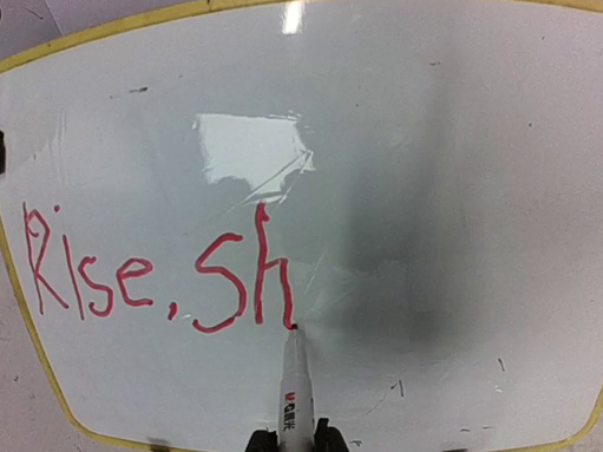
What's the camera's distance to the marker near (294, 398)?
10.6 centimetres
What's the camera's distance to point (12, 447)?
21.6 centimetres
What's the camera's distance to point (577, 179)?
12.5 centimetres
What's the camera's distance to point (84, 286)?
16.3 centimetres
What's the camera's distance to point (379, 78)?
12.4 centimetres
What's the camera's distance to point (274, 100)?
13.0 centimetres
